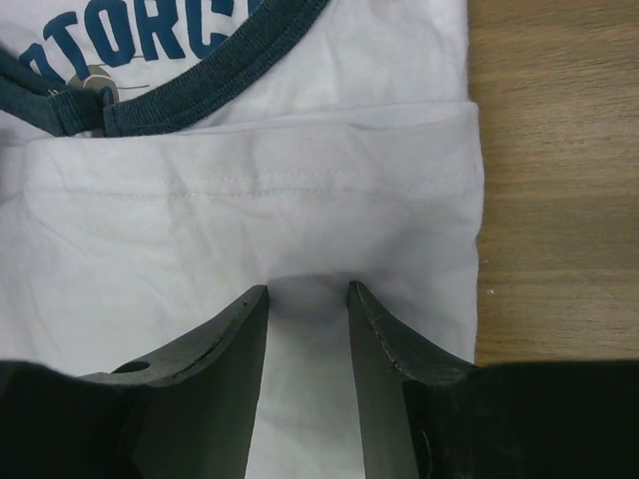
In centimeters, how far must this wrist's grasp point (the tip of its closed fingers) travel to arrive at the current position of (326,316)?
1.2

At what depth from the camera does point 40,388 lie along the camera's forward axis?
1.39 inches

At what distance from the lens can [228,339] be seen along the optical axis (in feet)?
0.299

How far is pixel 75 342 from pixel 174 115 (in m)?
0.114

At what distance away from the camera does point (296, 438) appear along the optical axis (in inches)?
6.25

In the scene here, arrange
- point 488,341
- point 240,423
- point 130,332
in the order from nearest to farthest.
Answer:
1. point 240,423
2. point 488,341
3. point 130,332

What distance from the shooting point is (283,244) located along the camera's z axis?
0.140 m

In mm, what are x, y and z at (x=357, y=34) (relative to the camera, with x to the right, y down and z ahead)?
(12, -66, 125)

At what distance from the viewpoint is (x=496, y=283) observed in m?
0.136

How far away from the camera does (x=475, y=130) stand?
0.396 feet

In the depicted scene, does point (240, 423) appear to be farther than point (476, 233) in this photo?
No

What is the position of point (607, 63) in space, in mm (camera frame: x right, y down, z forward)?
(83, -52, 113)

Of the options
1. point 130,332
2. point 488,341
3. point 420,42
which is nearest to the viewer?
point 420,42

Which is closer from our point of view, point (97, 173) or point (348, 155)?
point (348, 155)

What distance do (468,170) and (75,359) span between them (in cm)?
18.5

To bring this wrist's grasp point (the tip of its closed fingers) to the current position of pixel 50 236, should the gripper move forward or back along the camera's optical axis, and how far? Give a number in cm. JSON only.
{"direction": "forward", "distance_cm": 2.1}

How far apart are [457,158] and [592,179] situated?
42 millimetres

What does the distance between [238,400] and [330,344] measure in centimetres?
5.7

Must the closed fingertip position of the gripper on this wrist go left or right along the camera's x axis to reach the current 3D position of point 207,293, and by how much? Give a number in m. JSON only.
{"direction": "left", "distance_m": 0.039}

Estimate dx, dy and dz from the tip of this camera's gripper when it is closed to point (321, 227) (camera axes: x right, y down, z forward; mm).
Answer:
(5, -24, -15)

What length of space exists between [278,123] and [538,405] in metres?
0.120

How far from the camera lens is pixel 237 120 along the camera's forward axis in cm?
14.0

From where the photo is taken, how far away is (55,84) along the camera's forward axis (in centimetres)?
16.6

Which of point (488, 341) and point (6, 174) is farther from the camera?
point (6, 174)

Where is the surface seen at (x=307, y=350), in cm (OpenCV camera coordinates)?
(-0.5, 4.1, 15.0)

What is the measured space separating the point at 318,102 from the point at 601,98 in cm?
8.5

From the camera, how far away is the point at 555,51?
0.381 ft
